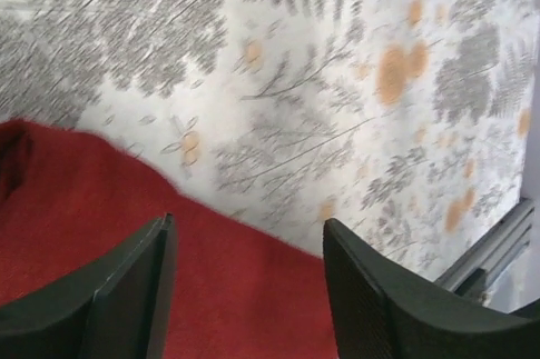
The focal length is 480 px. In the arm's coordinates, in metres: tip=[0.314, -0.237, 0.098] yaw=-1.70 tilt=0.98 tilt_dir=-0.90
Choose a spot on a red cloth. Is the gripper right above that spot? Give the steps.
Red cloth: pixel (51, 196)
Where the gripper would land: (116, 177)
Offset right in the image: about -0.029 m
Offset up in the image: about -0.002 m
Image right, in the arm's axes = (cos(yaw), sin(yaw)) = (cos(-1.70), sin(-1.70)) = (-0.129, -0.992)
Image up, in the arm's axes = (-sin(yaw), cos(yaw)) = (0.992, -0.129)
Move = offset right * image right + offset up * image up = -0.029 * (-0.129, -0.992) + (-0.002) * (0.992, -0.129) = (0.002, 0.029) m
New position = tip + move = (0.314, -0.237) + (0.002, 0.029) = (0.316, -0.208) m
Length of the move = sqrt(0.002^2 + 0.029^2) = 0.029 m
Lined up (within 0.02 m)? 0.029 >= 0.02, so no
